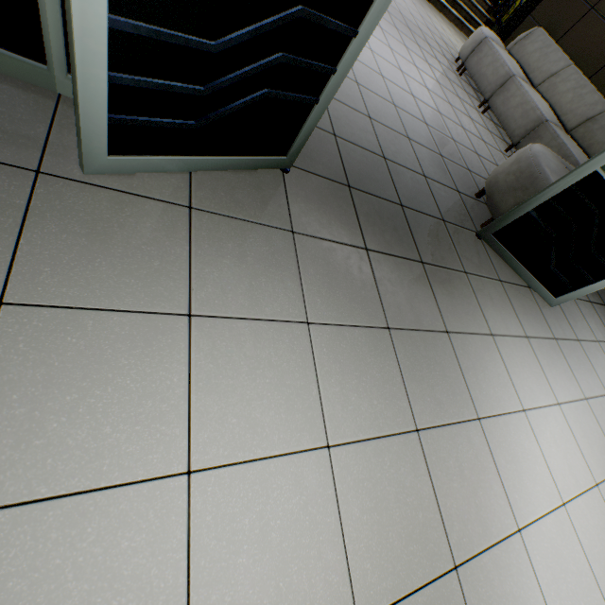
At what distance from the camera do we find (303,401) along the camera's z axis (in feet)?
3.83

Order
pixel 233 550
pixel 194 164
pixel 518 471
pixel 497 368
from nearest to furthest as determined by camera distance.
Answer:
1. pixel 233 550
2. pixel 194 164
3. pixel 518 471
4. pixel 497 368

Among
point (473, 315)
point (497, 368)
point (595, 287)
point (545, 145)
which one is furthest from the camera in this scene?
point (545, 145)

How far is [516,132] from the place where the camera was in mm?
4527

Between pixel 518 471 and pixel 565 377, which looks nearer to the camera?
pixel 518 471

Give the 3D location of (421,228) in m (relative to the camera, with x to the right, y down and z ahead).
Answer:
(0.88, -0.55, 2.25)

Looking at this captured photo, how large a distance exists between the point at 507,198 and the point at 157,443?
310 cm

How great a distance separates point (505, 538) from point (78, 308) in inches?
77.6

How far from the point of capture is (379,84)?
10.4 feet

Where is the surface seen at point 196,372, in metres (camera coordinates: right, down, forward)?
(-0.36, 0.24, 1.02)

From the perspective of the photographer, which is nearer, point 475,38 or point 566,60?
point 566,60

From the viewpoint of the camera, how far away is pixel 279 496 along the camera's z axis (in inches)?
38.5

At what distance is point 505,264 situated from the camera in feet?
9.07

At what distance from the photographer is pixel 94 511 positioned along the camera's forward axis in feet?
2.47

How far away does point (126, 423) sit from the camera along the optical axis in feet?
2.83

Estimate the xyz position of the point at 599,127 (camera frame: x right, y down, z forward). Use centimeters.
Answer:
(415, -245, 422)

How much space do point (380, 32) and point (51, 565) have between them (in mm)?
5652

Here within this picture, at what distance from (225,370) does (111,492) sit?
0.44 meters

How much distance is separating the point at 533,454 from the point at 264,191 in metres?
2.12

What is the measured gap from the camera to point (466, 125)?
4.23m

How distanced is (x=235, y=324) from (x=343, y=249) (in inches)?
32.0

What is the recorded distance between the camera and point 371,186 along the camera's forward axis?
215cm

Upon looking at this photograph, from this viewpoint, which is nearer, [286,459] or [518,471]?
[286,459]
